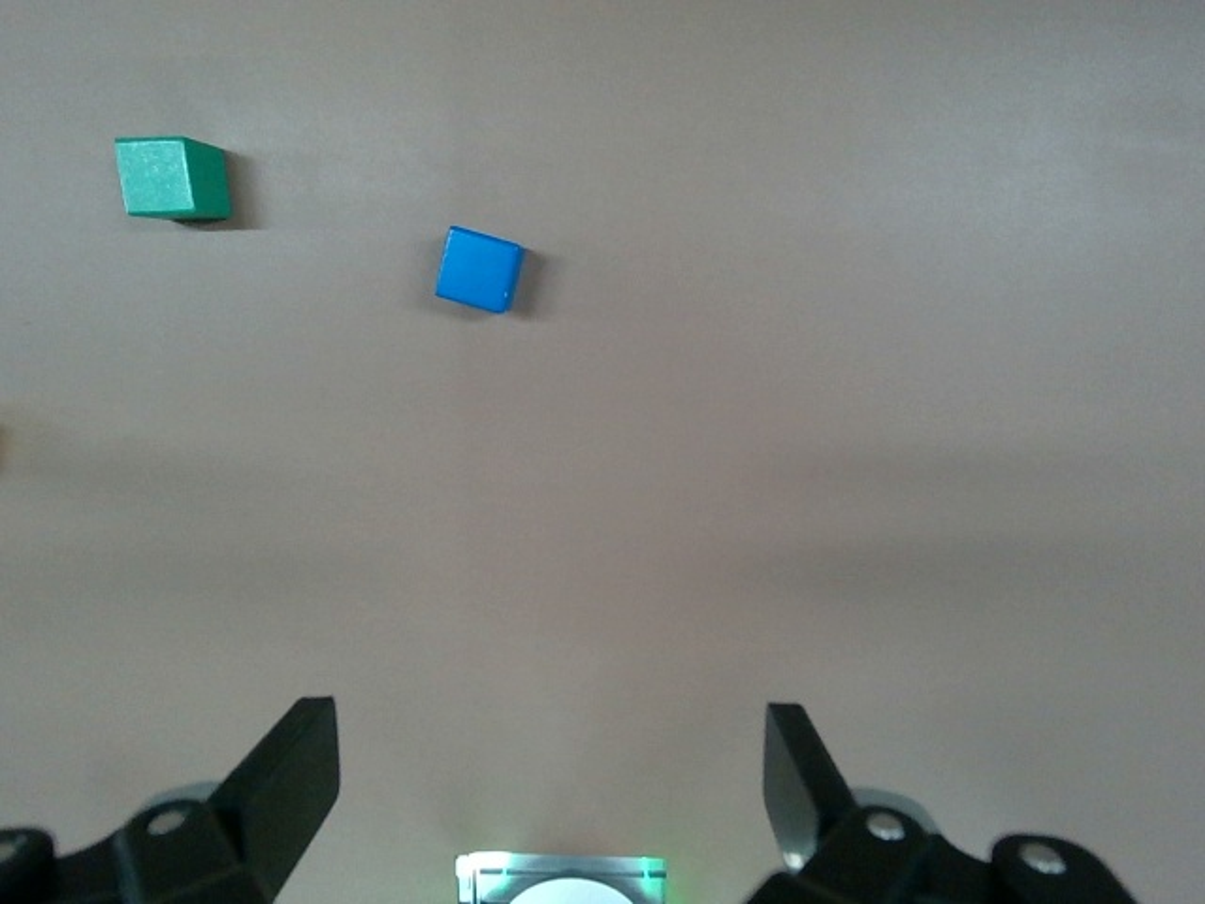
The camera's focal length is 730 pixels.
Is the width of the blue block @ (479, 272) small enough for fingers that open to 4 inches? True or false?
true
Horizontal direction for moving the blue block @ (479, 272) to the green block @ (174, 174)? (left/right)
left
